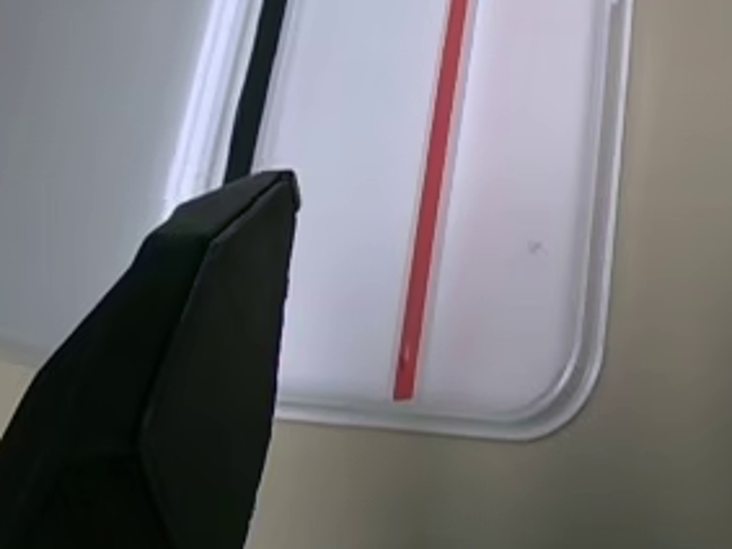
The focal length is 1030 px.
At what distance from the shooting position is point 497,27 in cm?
23.1

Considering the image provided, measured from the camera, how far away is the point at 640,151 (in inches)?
8.40

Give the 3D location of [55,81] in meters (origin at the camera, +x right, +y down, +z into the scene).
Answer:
(-0.058, -0.037, 0.199)

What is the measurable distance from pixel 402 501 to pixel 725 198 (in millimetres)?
89

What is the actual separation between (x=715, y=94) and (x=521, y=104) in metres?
0.042

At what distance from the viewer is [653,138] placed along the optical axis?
213 millimetres

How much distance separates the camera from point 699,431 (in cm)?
19.3

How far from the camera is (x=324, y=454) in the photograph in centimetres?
21.8

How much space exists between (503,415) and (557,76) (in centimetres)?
7.6

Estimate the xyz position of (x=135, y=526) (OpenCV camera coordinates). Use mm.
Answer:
(-18, 20, 87)

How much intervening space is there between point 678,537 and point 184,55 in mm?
145

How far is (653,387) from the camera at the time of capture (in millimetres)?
198

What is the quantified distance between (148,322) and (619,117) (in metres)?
0.146

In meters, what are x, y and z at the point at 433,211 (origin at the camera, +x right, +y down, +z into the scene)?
(0.015, -0.014, 0.223)

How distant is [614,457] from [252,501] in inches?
4.16

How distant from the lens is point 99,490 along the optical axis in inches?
3.28

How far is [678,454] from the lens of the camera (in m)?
0.193

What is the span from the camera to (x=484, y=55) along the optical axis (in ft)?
0.756

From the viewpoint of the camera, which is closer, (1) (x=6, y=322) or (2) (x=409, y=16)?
(1) (x=6, y=322)
